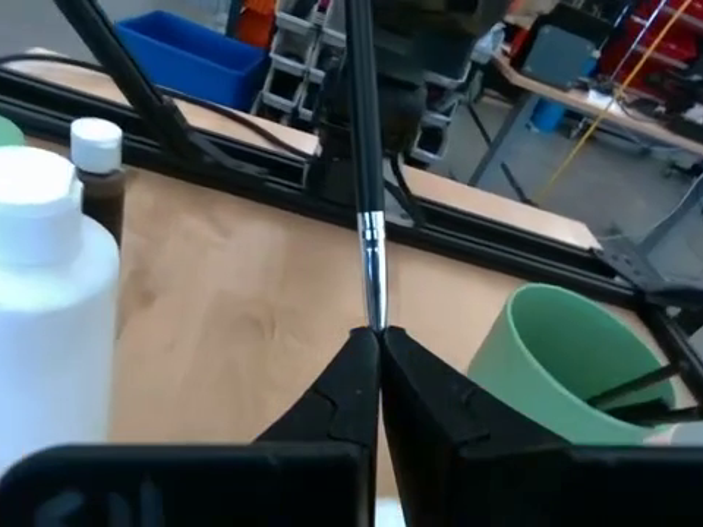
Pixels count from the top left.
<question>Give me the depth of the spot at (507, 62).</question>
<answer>I'd estimate 186.9 centimeters.</answer>
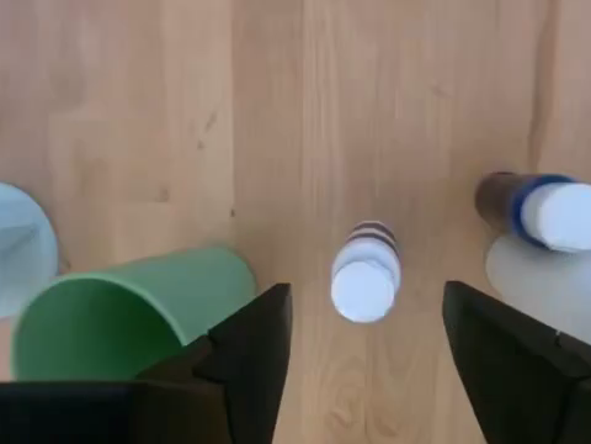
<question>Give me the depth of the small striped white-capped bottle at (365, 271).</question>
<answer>I'd estimate 16.2 centimeters.</answer>
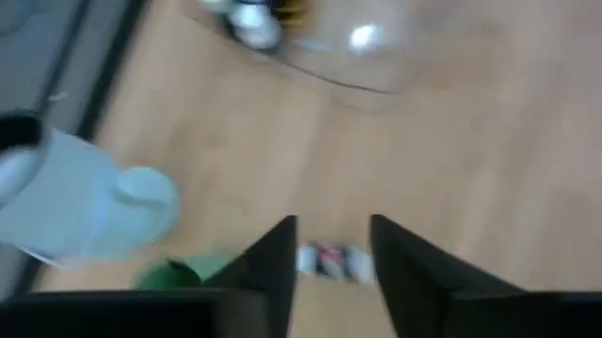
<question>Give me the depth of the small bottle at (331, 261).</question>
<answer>I'd estimate 33.5 centimeters.</answer>
